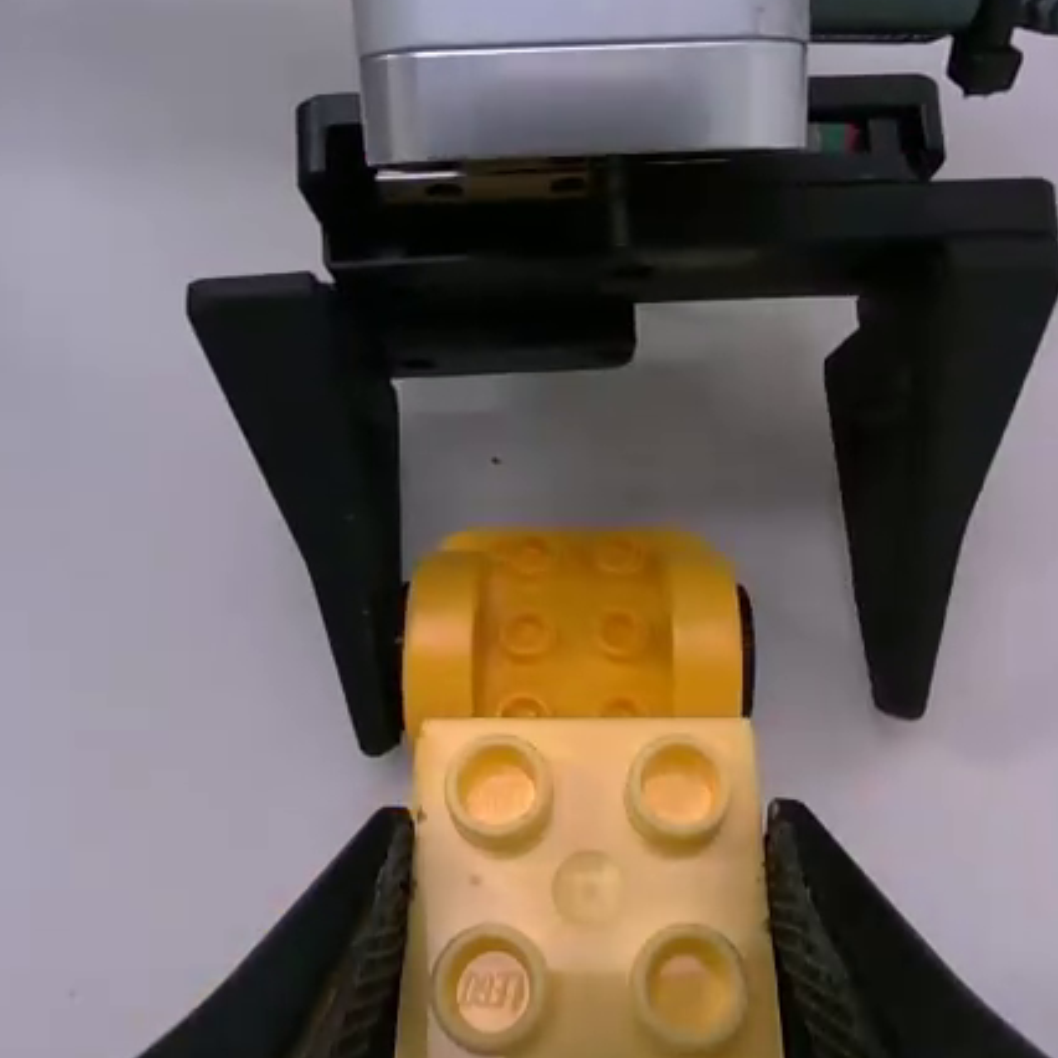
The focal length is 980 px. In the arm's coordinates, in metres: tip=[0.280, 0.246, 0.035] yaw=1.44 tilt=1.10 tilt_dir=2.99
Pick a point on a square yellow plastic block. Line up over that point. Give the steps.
Square yellow plastic block: at (589, 912)
Going straight down, the gripper lands at: (596, 860)
Gap right in the picture ≈ 0.000 m
Gap up in the picture ≈ -0.005 m
Picture right, in the arm's axes = (cos(yaw), sin(yaw)) = (cos(1.44), sin(1.44)) = (0.130, 0.991)
Picture up, in the arm's axes = (-sin(yaw), cos(yaw)) = (-0.991, 0.130)
Move = gap right × picture right + gap up × picture up = 0.000 × (0.130, 0.991) + (-0.005) × (-0.991, 0.130) = (0.005, -0.001) m
Target = tip + move = (0.280, 0.246) + (0.005, -0.001) = (0.285, 0.245) m
Distance to move = √(0.005² + (-0.001)²) = 0.005 m
Lined up to begin with (within 0.02 m)? 0.005 < 0.02, so yes
